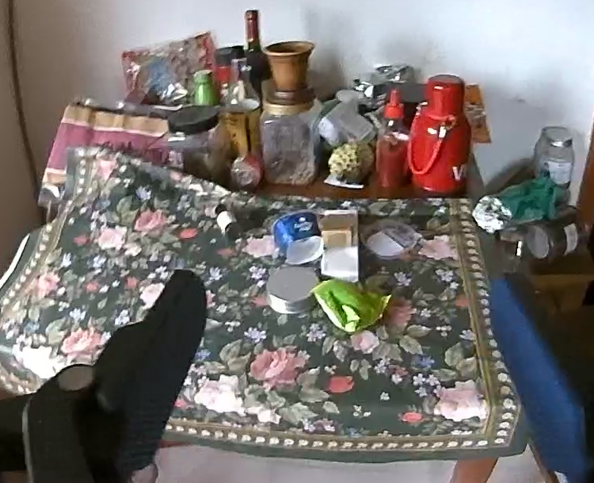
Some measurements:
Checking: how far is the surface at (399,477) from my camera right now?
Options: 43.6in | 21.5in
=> 43.6in
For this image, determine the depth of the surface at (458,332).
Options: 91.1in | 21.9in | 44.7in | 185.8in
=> 21.9in
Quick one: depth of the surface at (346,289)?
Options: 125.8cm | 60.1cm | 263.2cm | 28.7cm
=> 60.1cm
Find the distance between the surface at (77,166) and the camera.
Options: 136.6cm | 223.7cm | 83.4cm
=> 83.4cm
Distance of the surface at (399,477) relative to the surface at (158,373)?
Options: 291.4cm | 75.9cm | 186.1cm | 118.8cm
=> 118.8cm
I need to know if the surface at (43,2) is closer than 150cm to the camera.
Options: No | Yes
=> Yes
